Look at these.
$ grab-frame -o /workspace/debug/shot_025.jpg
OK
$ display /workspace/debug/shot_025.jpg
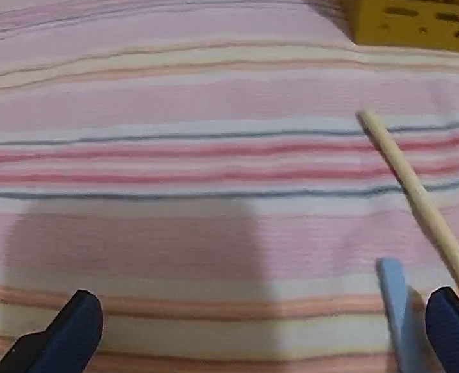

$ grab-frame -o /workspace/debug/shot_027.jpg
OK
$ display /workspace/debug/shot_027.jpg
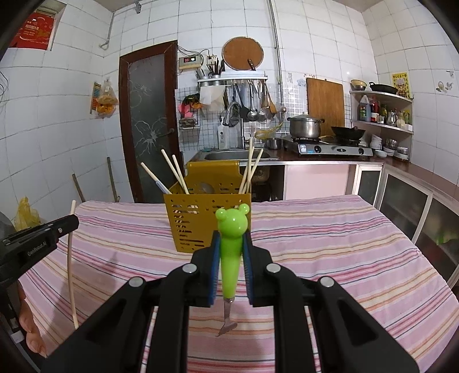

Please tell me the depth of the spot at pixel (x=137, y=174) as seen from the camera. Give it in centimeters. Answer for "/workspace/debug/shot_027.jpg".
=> 168.0
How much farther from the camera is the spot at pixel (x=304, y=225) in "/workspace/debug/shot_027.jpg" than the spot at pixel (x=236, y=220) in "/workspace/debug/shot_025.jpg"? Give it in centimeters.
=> 24.2
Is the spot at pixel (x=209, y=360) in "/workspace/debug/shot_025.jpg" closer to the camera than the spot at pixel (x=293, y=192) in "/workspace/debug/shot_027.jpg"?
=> yes
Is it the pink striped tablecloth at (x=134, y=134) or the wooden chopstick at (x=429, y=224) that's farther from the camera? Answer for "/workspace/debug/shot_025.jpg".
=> pink striped tablecloth
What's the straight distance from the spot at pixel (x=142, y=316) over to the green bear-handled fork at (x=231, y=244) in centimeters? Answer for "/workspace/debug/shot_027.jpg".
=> 7.1
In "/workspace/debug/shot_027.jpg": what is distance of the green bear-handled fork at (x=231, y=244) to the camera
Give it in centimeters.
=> 10.9
